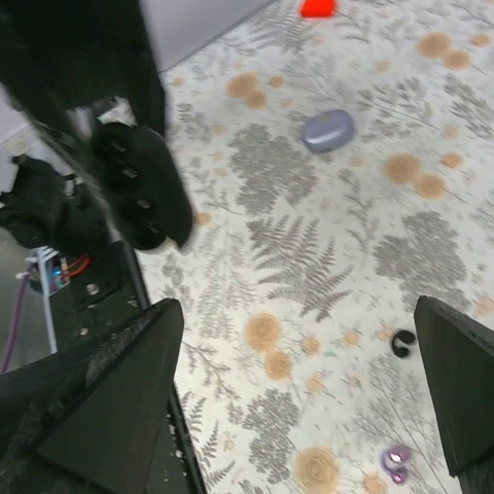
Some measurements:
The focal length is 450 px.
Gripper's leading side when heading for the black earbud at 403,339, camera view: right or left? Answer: right
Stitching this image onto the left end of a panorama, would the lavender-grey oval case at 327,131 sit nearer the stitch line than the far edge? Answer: yes
